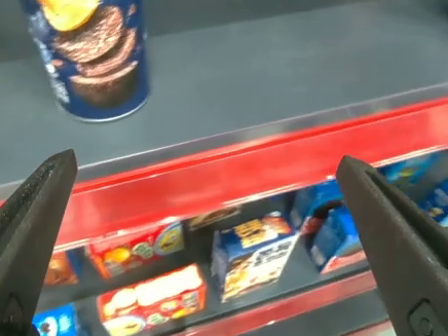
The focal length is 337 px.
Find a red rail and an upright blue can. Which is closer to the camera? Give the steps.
Red rail: pixel (427, 123), depth ≈ 24.7 cm
Upright blue can: pixel (92, 57), depth ≈ 18.9 cm
Comparison: 18.9 < 24.7
Closer to the camera: upright blue can
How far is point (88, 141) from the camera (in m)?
0.215
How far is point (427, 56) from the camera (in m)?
0.272
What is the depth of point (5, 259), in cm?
7.9
